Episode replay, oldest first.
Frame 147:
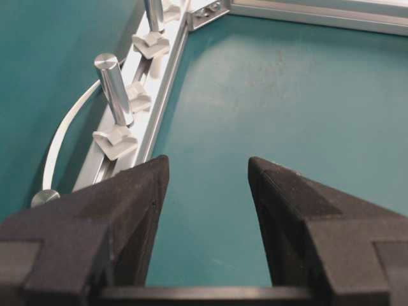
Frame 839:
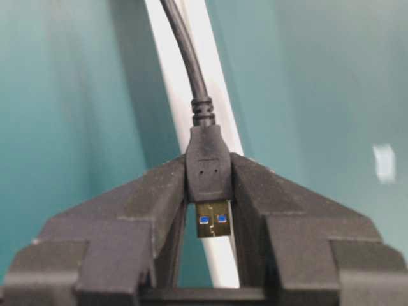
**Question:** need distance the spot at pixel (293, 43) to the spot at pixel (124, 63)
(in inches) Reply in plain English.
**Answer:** Approximately 4 inches.

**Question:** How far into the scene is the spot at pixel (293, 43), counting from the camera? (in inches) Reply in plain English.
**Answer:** Close to 9 inches.

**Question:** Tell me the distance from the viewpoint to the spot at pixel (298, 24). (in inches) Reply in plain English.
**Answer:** It's about 9 inches away.

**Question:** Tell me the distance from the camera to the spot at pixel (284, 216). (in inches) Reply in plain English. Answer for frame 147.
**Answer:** That's 4 inches.

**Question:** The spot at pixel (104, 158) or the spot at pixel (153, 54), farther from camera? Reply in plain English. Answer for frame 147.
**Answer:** That would be the spot at pixel (153, 54).

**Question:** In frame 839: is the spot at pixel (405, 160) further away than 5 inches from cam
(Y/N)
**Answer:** Y

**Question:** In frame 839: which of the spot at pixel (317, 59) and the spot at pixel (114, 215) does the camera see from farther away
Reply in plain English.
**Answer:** The spot at pixel (317, 59) sits farther back.

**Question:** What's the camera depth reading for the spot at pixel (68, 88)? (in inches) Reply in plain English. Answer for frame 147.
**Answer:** The camera is 12 inches from the spot at pixel (68, 88).

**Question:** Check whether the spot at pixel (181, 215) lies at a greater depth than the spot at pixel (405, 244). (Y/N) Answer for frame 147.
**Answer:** Y

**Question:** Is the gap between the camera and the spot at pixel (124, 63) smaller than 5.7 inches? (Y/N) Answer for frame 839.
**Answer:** N

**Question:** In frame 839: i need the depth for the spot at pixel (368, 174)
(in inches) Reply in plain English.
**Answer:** That's 9 inches.

